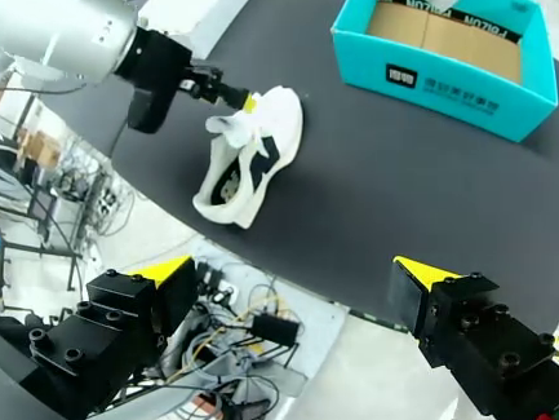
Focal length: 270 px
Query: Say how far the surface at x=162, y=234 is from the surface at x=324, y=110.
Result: 133.0 cm.
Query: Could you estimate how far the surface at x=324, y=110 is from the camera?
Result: 51.6 cm.
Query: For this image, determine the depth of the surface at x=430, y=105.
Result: 43.1 cm.
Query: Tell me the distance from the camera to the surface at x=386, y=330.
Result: 107.1 cm.
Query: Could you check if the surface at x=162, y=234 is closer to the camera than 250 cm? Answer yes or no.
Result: Yes.
